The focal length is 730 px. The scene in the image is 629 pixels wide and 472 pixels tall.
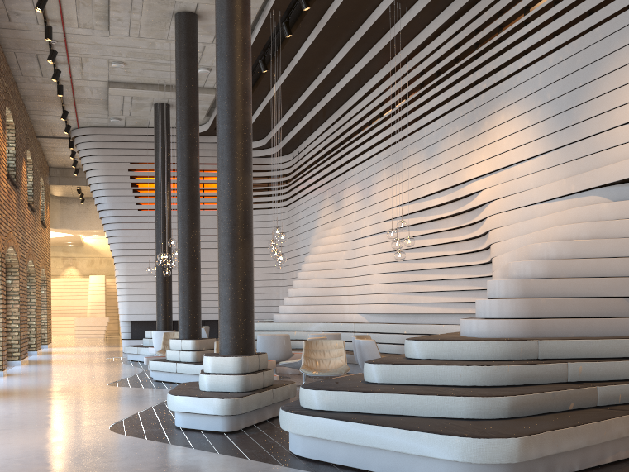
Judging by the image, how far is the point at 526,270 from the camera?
688 centimetres

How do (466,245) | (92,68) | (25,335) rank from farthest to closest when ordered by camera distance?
(25,335)
(92,68)
(466,245)

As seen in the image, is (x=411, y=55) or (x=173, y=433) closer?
(x=173, y=433)

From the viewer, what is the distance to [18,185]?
16.2m

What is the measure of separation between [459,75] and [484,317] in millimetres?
4699

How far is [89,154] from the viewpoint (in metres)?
20.0

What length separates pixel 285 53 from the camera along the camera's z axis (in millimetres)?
14002

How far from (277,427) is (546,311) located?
2.81 meters

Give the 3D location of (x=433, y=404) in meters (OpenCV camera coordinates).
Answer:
(0.87, 1.23, 5.25)

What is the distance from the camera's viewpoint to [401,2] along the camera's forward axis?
10.9 meters

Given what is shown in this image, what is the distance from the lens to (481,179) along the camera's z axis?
965cm

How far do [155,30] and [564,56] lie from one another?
7.49 metres

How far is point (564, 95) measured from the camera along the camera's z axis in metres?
7.96

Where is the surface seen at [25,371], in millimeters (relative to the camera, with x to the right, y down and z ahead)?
(-5713, 2666, 14057)

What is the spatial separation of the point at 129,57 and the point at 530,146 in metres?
8.96

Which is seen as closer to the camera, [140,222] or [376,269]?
[376,269]

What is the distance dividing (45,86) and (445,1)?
31.8 ft

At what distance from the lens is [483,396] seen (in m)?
5.16

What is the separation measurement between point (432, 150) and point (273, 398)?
16.6 ft

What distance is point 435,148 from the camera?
10949 millimetres

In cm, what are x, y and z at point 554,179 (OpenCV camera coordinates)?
(259, -60, 806)

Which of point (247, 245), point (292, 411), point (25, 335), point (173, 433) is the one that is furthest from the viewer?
point (25, 335)

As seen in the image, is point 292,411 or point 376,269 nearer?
point 292,411
